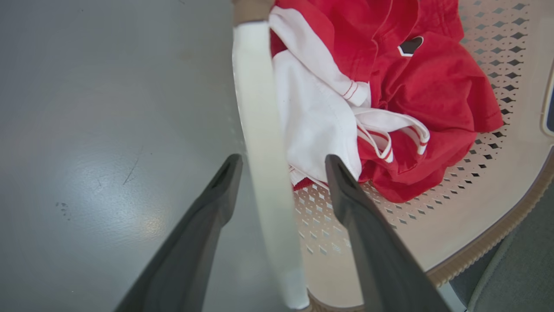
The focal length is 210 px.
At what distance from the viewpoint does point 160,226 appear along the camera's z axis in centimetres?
21.6

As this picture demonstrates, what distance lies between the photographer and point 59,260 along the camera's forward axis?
0.608 feet

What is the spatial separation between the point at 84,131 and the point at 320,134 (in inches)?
7.31

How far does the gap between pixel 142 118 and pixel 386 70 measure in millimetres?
214

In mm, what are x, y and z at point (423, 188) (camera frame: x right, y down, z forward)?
(133, 36, 190)

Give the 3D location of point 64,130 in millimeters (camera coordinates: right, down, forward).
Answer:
(-165, -14, 158)

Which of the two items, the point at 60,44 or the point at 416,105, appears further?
the point at 416,105

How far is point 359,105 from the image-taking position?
0.548 feet

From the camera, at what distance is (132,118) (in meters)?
0.175

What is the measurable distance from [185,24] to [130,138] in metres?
0.105

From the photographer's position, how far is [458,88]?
18.5 cm

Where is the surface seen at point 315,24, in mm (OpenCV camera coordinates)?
(26, -84, 141)

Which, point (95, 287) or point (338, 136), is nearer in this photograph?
point (338, 136)

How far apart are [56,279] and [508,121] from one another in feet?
1.512

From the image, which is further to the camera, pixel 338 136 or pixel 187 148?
pixel 187 148

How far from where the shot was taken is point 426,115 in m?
0.187

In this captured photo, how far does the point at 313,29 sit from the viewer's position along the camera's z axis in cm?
14.0

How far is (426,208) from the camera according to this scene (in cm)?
18.5

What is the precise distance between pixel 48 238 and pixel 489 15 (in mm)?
453

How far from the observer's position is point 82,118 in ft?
0.528
